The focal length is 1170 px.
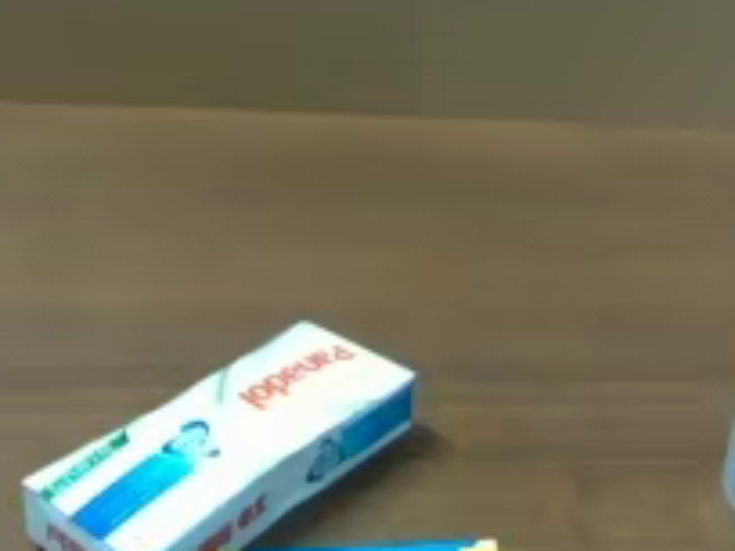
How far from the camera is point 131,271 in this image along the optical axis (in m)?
0.477

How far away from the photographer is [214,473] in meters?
0.331

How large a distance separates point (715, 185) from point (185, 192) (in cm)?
25.6

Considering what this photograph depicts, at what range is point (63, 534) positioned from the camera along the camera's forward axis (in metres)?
0.318

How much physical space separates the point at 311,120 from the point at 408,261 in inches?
5.78

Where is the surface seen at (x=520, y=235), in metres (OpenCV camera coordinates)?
(0.067, -0.017, 0.521)

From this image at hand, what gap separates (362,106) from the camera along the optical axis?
0.621 meters

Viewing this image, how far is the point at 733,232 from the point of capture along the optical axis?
1.753 feet

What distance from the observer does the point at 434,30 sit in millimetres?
601

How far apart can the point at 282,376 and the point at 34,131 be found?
28.0 centimetres

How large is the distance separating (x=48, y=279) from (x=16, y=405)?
0.271 ft

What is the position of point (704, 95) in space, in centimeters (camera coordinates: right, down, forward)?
(17.7, -9.5, 62.3)

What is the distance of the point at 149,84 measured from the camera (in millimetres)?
612

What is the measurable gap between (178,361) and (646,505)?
0.565ft

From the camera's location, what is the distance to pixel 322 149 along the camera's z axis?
1.919 ft

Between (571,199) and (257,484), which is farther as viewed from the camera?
(571,199)

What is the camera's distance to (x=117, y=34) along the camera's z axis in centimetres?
59.9

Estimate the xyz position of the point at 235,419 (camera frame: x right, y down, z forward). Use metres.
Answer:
(-0.040, 0.043, 0.350)

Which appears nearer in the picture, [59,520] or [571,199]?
[59,520]

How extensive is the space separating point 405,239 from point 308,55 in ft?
0.469
